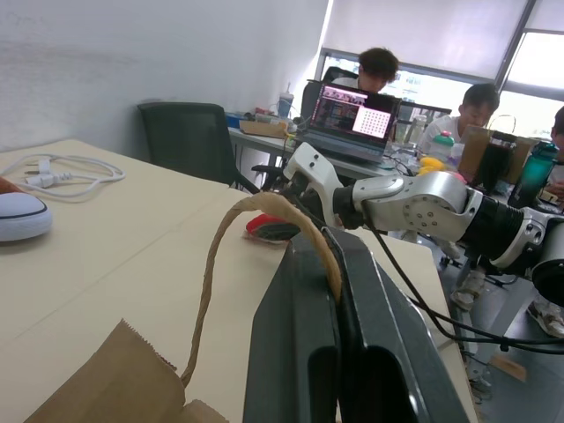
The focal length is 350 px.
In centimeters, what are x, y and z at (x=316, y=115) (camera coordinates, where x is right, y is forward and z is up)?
(12.0, 121.2, 33.9)

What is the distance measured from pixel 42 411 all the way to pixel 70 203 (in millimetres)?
390

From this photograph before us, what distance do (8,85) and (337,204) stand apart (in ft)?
2.385

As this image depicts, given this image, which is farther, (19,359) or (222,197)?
(222,197)

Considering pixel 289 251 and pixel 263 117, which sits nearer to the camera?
pixel 289 251

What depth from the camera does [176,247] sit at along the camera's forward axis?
1.576 ft

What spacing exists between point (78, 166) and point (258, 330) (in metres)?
0.709

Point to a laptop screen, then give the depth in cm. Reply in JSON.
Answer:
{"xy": [352, 110], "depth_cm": 118.9}

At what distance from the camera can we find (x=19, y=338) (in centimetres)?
29.6

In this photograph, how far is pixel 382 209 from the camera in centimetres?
38.5

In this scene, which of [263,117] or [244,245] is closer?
[244,245]

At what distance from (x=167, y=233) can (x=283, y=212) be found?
1.520 feet

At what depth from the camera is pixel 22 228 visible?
15.41 inches

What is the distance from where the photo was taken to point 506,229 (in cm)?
33.5

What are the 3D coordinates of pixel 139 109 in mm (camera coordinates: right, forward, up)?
(-401, 972, 289)

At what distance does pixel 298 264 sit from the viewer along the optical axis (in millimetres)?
71

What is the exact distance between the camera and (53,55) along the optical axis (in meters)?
0.747

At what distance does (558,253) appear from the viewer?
30.4cm
